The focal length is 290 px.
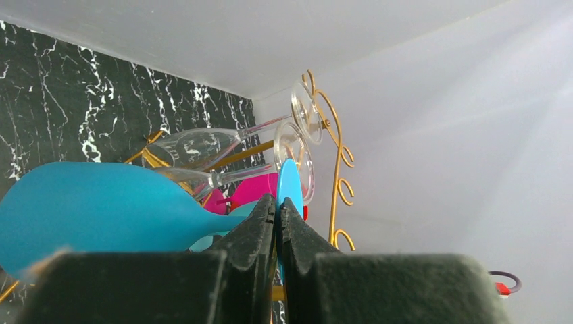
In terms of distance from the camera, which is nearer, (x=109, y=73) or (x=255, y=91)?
(x=109, y=73)

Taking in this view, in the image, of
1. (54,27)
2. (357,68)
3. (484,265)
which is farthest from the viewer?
(357,68)

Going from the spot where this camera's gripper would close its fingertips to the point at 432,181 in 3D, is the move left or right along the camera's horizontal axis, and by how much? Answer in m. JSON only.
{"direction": "right", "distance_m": 0.396}

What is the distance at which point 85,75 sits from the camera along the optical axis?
0.458m

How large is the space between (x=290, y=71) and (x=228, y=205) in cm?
41.4

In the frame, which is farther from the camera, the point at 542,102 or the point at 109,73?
the point at 542,102

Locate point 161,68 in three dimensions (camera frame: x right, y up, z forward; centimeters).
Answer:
(-24.9, 20.1, 60.6)

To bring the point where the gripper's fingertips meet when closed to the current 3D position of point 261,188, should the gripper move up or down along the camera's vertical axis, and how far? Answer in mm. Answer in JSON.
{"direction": "down", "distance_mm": 28}

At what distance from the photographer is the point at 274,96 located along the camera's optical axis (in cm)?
95.2

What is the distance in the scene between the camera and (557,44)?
638 mm

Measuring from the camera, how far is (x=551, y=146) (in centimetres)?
64.3

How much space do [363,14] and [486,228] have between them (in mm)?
584

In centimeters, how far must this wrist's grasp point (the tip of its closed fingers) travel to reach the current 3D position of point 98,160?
40.2

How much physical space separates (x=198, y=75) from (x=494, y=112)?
71.0 cm

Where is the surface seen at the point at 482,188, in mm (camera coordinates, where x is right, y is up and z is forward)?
(492, -58, 706)

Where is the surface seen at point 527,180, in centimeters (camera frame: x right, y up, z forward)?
(56.8, -3.6, 66.5)

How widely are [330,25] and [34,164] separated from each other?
1.890 ft

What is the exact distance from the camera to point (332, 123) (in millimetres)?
876

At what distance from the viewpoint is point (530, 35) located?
2.162 feet

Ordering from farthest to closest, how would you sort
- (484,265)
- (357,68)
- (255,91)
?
1. (255,91)
2. (357,68)
3. (484,265)

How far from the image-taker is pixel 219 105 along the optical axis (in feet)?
2.532

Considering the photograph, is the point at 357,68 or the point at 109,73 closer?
the point at 109,73

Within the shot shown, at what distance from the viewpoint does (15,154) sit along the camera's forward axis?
0.351m

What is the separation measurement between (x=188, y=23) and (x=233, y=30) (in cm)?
9.0

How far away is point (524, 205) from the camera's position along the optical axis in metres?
0.668

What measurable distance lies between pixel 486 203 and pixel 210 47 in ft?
2.405

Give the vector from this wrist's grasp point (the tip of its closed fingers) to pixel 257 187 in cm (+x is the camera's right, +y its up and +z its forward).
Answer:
(-4.3, -2.7, 41.4)
